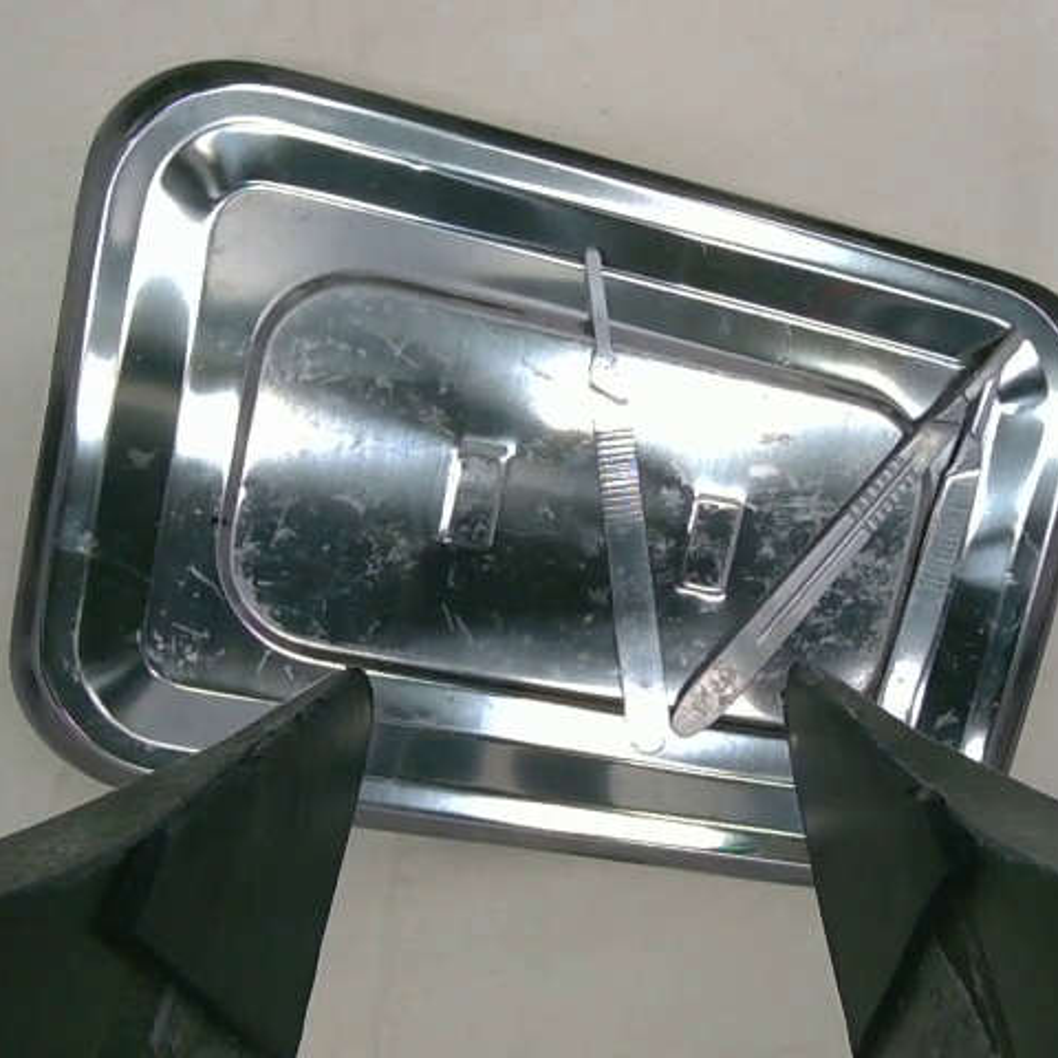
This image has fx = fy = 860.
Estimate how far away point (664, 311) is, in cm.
20.5
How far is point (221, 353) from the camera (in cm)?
19.1
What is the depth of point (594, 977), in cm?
22.8
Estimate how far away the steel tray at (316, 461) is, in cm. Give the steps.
Actual size ≈ 16.6 cm
Opposite edges: (501, 839), (616, 165)
Apparent size = √((616 - 501)² + (839 - 165)²) = 684 px
Depth = focal length × actual size / apparent size = 860 × 16.6 / 684 = 20.9 cm
